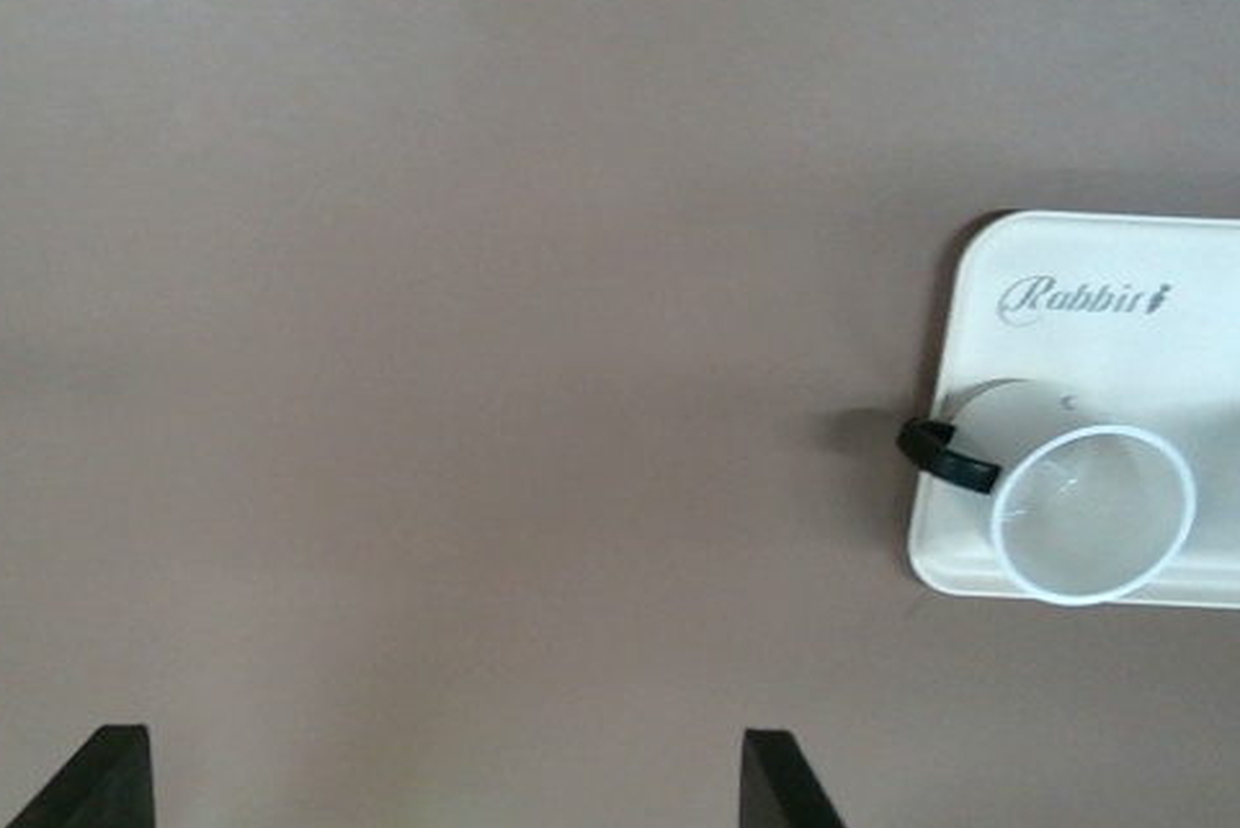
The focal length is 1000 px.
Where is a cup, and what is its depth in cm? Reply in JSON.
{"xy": [1086, 499], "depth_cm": 55.2}
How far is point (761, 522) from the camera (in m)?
0.582
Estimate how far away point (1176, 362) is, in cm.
53.9
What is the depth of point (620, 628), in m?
0.607
